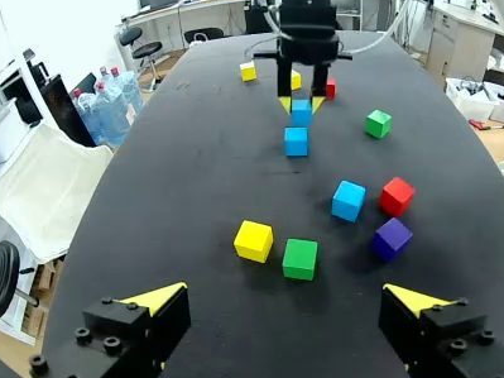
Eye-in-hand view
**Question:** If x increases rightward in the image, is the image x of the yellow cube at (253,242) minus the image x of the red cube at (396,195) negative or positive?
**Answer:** negative

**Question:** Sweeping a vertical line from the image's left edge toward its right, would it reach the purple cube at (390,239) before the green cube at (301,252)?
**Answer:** no

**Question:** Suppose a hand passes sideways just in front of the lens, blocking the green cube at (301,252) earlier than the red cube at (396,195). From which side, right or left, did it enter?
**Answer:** left

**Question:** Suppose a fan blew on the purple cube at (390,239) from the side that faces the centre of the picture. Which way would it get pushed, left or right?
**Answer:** right

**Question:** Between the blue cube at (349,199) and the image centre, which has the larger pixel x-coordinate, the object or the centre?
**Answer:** the object

